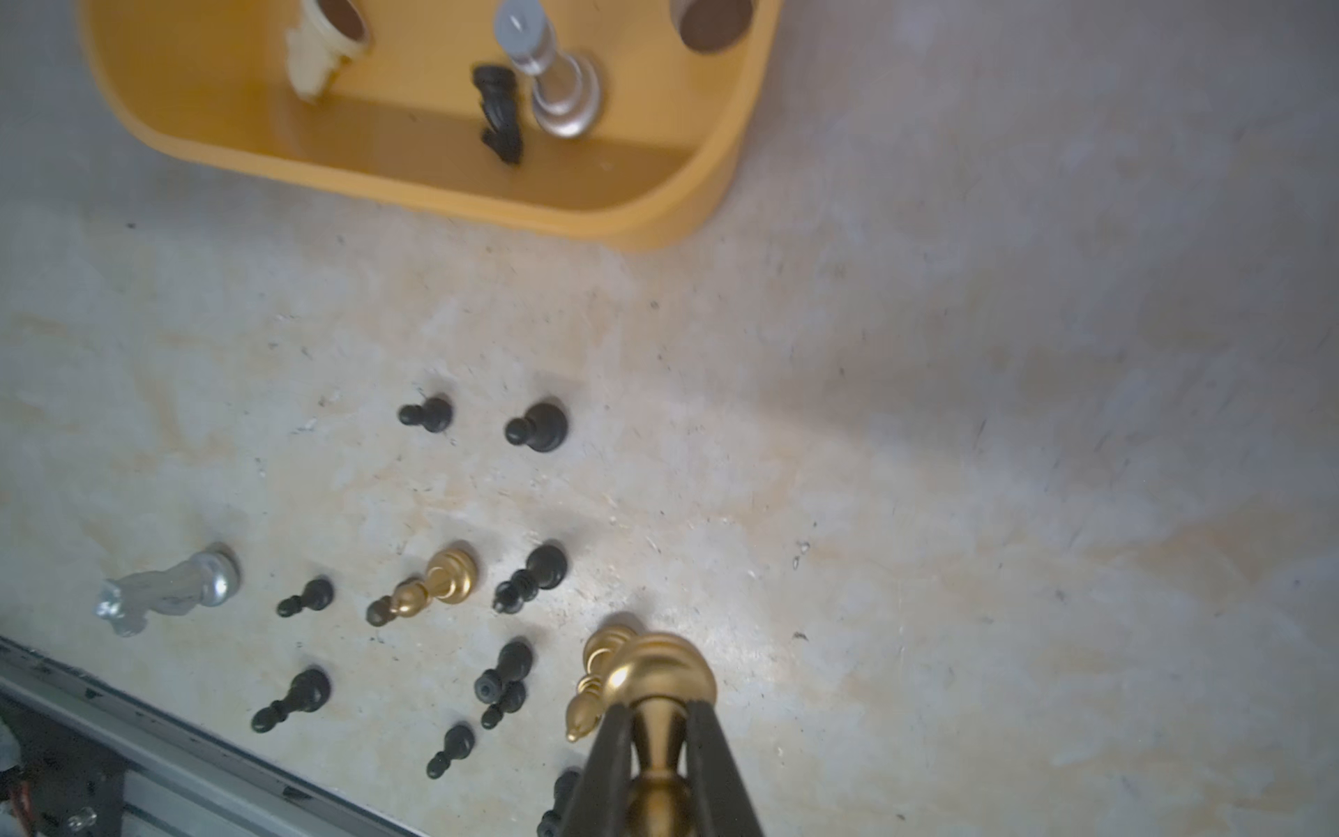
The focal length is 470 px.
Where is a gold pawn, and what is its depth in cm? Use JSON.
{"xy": [597, 643], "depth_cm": 20.9}
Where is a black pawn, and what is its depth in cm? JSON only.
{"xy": [541, 428], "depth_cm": 20.0}
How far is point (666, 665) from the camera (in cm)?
9.7
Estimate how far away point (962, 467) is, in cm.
18.3
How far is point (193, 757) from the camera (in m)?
0.288
